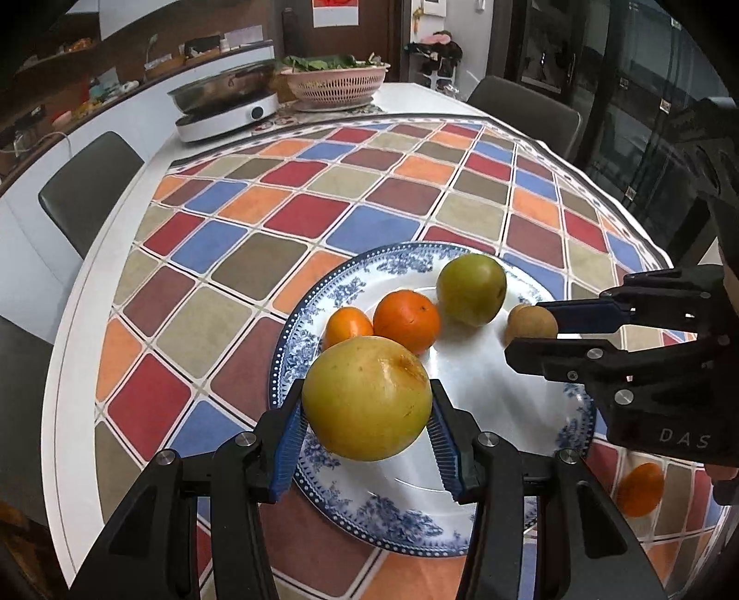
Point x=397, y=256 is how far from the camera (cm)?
Approx. 22 centimetres.
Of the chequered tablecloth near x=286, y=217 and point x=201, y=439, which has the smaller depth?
Point x=201, y=439.
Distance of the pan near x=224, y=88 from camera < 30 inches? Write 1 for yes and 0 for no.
1
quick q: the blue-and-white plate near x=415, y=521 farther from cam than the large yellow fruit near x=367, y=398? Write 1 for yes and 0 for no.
1
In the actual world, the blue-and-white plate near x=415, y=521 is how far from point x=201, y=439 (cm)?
Approx. 14 centimetres.
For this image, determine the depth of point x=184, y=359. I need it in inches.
Approx. 7 inches.
